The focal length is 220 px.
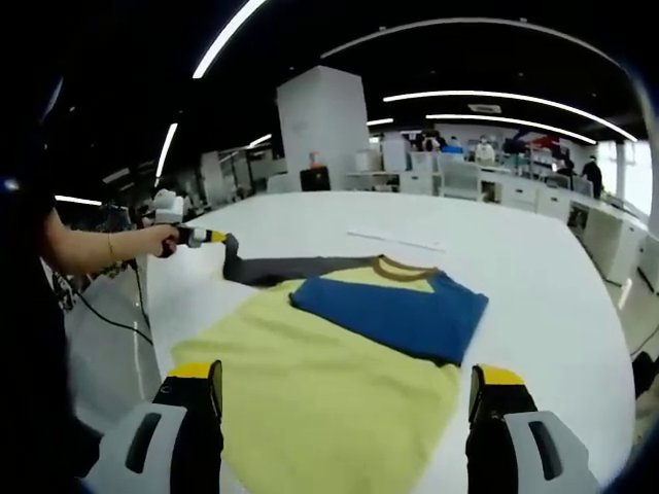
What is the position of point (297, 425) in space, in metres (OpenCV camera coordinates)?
(-0.045, 0.162, 0.174)

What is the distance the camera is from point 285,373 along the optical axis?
0.778 feet

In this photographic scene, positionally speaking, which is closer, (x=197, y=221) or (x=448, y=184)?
(x=197, y=221)

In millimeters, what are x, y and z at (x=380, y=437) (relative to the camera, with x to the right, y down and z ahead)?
(36, 160, 154)

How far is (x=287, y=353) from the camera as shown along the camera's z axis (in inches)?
10.43

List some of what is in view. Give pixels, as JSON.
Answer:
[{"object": "white table", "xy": [535, 252]}]

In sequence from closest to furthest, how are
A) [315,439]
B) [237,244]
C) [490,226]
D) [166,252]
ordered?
[315,439] < [166,252] < [237,244] < [490,226]

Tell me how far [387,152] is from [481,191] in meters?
1.254

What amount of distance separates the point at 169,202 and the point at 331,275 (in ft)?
1.233

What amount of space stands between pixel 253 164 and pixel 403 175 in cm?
381.8

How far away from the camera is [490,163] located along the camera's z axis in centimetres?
451.7

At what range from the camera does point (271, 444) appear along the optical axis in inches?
6.04

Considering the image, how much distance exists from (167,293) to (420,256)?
0.646 m

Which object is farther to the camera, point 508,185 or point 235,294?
point 508,185

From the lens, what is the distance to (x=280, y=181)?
2.059m

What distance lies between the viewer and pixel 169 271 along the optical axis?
0.580 meters

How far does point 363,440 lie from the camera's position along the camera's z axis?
0.504 feet

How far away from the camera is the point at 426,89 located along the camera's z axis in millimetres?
3558
